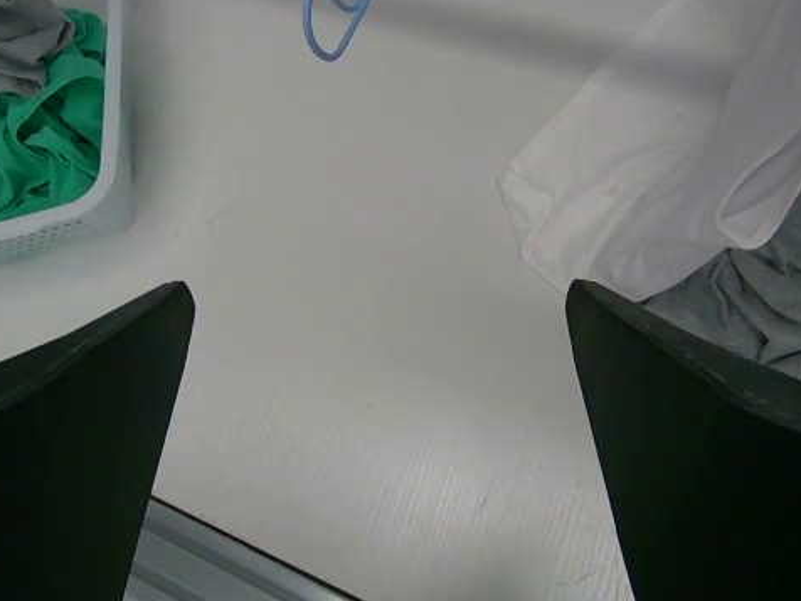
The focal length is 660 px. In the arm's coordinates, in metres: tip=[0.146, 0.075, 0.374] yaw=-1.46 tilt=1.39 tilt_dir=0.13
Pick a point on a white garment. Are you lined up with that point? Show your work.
White garment: at (628, 211)
Spot straight below the gripper: (459, 488)
Error right in the image ≈ 0.153 m
Error up in the image ≈ 0.211 m
Image right, in the arm's axes = (cos(yaw), sin(yaw)) = (cos(-1.46), sin(-1.46)) = (0.111, -0.994)
Image up, in the arm's axes = (-sin(yaw), cos(yaw)) = (0.994, 0.111)
Move = error right * image right + error up * image up = 0.153 * (0.111, -0.994) + 0.211 * (0.994, 0.111) = (0.227, -0.129) m
Goal = tip + move = (0.146, 0.075) + (0.227, -0.129) = (0.373, -0.054) m
Distance to move = sqrt(0.227^2 + (-0.129)^2) = 0.261 m
Lined up (within 0.02 m)? 0.261 >= 0.02, so no
